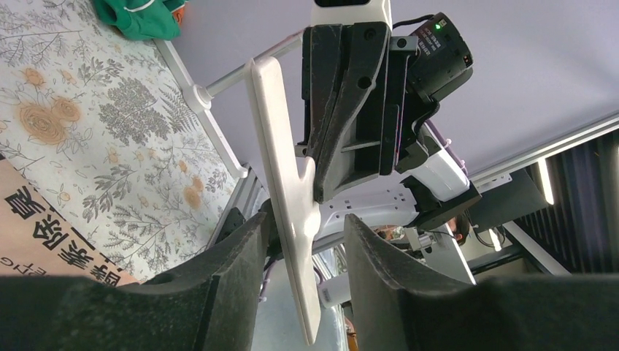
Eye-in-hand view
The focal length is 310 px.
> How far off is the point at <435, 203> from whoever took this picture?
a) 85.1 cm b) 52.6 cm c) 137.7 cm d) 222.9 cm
b)
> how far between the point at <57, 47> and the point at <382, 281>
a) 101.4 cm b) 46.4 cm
b)
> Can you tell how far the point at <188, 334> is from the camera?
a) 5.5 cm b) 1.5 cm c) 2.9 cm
a)
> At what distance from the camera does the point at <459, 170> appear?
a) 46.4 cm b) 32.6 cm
a)
